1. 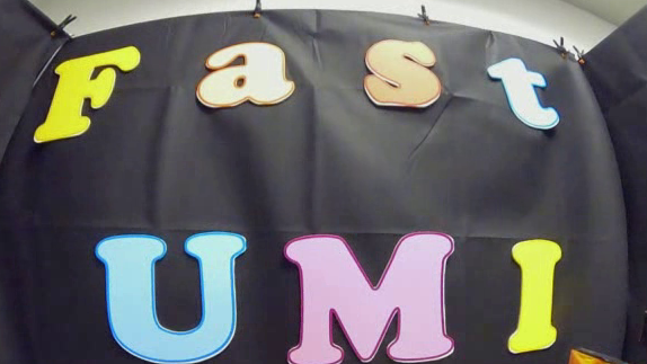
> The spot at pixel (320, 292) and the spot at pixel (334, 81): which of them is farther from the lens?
The spot at pixel (334, 81).
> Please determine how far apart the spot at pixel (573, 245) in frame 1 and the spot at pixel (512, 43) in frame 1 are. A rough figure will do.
28 inches.
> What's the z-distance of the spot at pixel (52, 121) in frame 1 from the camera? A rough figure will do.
30 inches.
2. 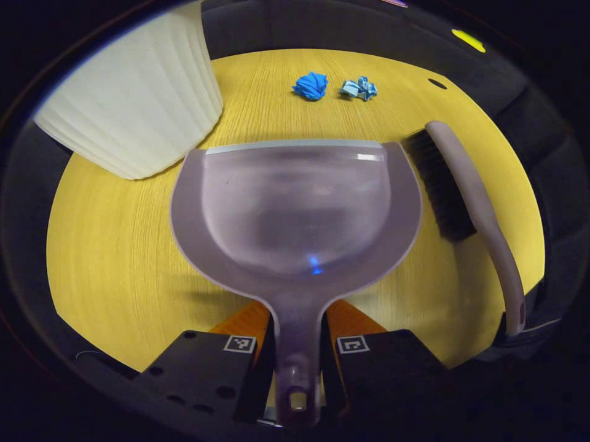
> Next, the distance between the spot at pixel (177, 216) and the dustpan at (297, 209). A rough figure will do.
4 inches.
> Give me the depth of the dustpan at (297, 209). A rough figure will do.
6 inches.
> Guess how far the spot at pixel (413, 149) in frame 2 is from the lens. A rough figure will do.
7 inches.
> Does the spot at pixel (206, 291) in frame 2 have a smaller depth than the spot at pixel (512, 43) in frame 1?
Yes.
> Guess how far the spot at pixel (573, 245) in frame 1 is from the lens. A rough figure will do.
30 inches.
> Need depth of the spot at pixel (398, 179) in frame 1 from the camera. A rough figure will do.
30 inches.
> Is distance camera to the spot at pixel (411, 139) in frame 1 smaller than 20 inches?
No.
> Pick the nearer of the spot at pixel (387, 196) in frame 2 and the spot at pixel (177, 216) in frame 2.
The spot at pixel (177, 216) in frame 2.
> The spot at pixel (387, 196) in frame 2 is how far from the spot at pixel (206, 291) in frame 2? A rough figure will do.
7 inches.
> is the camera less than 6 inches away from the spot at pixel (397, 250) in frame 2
Yes.
